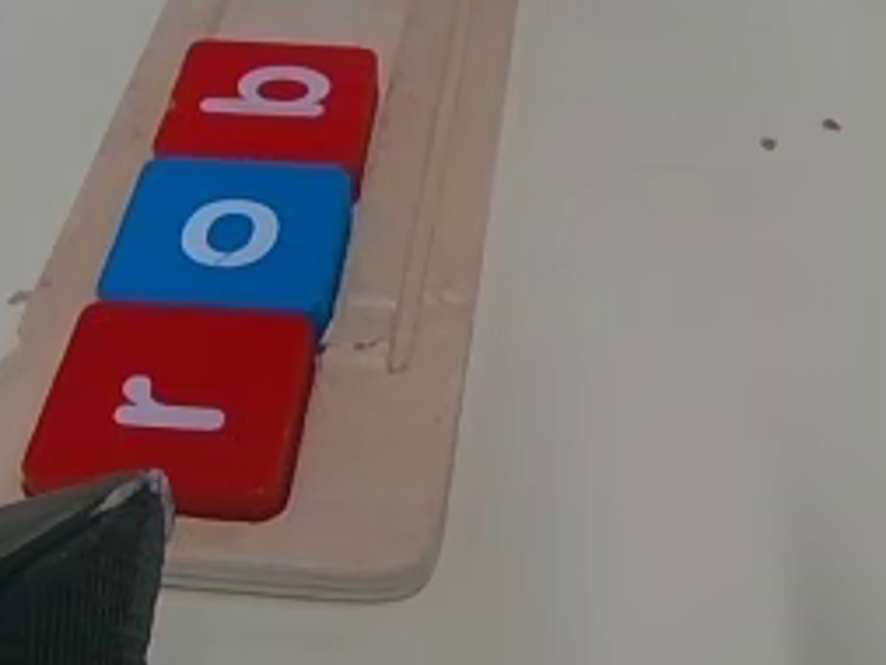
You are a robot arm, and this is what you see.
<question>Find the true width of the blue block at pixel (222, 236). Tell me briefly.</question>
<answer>Maybe 3.5 cm.</answer>
